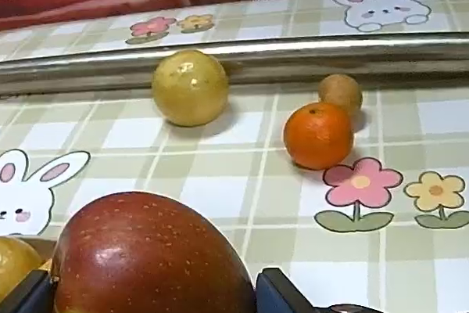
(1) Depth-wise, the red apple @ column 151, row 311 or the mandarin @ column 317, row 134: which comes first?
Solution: I'd say the red apple.
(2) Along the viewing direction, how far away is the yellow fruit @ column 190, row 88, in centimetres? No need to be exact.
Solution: It's about 36 cm away.
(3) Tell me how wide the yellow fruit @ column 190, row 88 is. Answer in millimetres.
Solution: Looks like 49 mm.
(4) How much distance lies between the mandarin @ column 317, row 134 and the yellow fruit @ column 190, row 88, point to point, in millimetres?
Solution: About 93 mm.
